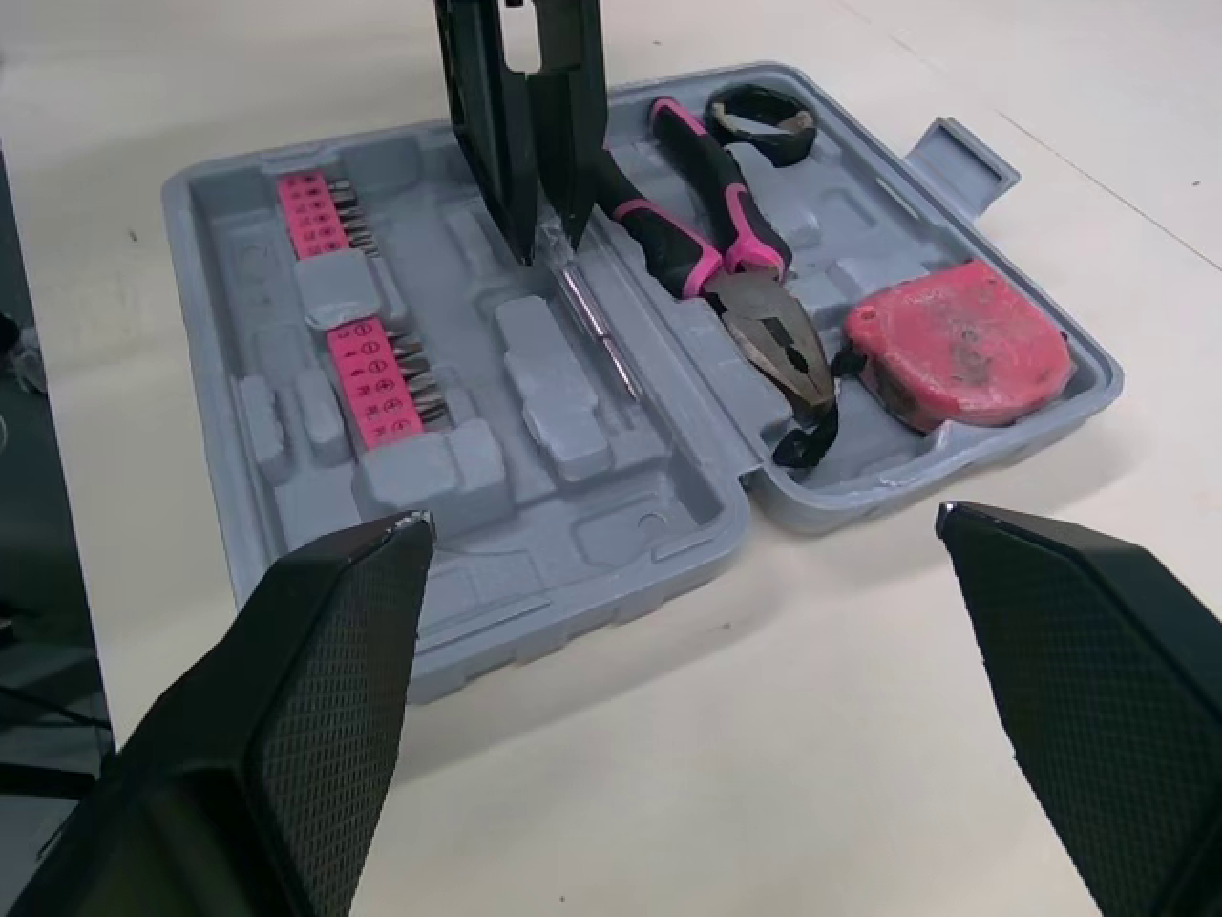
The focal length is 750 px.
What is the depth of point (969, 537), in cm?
9.5
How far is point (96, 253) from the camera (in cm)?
24.8
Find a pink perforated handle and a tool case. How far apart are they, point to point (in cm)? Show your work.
Pink perforated handle: pixel (379, 402), depth: about 19.8 cm
Tool case: pixel (583, 501), depth: about 19.3 cm
Difference across the image: about 6.0 cm
Depth difference = 19.8 - 19.3 = 0.5 cm
Distance = sqrt(difference across the image^2 + depth difference^2) = sqrt(6.0^2 + 0.5^2) = 6.0 cm
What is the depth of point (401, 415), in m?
0.20
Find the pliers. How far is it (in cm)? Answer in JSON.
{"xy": [739, 272], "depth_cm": 24.2}
